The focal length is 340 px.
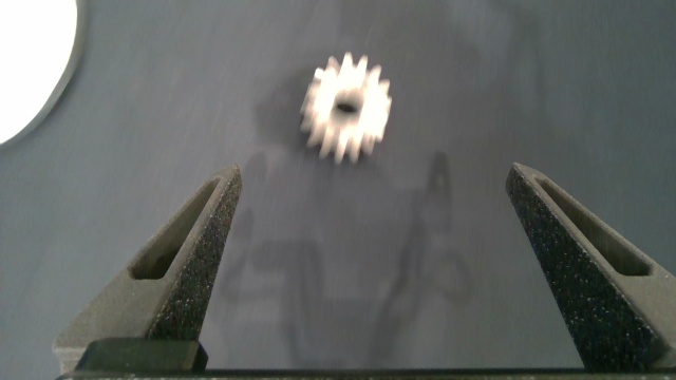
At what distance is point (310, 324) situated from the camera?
223 mm

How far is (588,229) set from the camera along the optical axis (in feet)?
0.30

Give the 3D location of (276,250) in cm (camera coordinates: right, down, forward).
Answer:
(-4.0, 3.7, 20.8)

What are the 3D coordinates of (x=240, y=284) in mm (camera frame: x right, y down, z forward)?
(-63, 58, 212)

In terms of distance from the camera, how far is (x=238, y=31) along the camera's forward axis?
174mm

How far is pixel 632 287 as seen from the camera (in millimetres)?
73

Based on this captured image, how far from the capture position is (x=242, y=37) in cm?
17.5

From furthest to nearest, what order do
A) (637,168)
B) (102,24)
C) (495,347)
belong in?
(495,347) > (637,168) > (102,24)

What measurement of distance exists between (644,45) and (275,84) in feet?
0.68

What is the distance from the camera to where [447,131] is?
0.20 meters

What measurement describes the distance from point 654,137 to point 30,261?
37.8 cm

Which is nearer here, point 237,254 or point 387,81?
point 387,81

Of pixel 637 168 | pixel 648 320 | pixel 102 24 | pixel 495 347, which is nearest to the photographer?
pixel 648 320

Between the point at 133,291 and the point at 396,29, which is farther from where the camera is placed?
the point at 396,29

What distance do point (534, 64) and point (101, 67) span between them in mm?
231

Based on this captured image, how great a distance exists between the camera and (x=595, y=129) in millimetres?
202

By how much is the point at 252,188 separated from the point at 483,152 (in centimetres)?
13.5

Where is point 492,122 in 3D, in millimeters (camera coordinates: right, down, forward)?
(86, -39, 196)

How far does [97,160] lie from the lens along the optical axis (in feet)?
0.61

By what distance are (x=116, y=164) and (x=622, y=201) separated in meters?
0.30

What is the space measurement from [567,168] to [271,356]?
0.729ft

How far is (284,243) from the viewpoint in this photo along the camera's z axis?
0.21 meters
